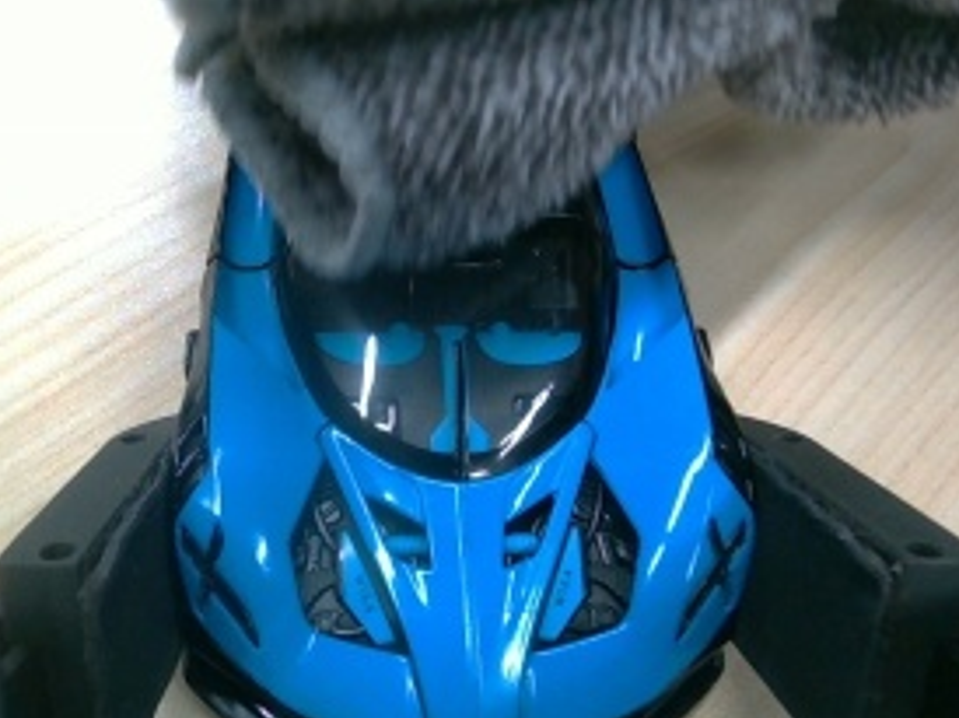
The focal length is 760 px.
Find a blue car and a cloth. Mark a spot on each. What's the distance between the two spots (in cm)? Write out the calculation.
Blue car: at (463, 492), depth ≈ 7.8 cm
Cloth: at (421, 113), depth ≈ 8.7 cm
Gap across the image ≈ 4.3 cm
Depth gap = 8.7 − 7.8 = 0.9 cm
Straight-line distance = √(gap across the image² + depth gap²) = √(4.3² + 0.9²) = 4.4 cm
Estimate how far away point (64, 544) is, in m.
0.065
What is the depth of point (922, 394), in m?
0.121
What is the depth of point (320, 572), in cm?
7.5
